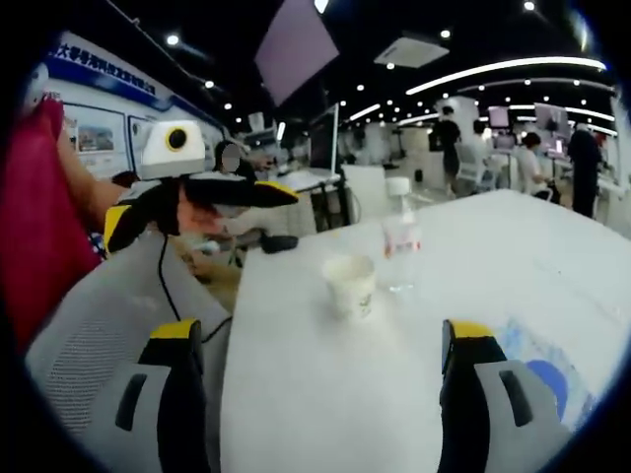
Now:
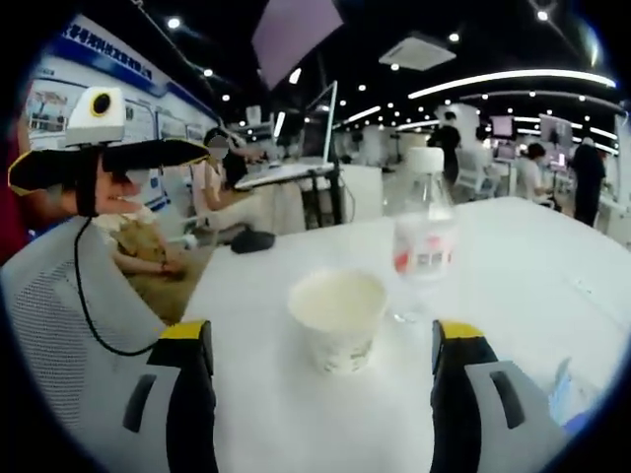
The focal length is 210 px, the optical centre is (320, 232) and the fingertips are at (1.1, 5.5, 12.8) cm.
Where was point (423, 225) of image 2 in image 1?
[399, 228]
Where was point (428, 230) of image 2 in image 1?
[402, 230]
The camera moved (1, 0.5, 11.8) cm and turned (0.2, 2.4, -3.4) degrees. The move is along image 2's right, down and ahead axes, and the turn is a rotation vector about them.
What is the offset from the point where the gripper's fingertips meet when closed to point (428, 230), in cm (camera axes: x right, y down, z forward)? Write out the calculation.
Match in image 1: (402, 230)
Lens distortion: too large to triangulate
Estimated depth ≈ 15.3 cm
Right of the camera ≈ 8.7 cm
Down from the camera ≈ -0.2 cm
Offset = (right, down, depth) - fingertips = (8.7, -0.2, 15.3) - (1.1, 5.5, 12.8) = (7.6, -5.7, 2.5) cm
Would closing now pinch that exact spot? no
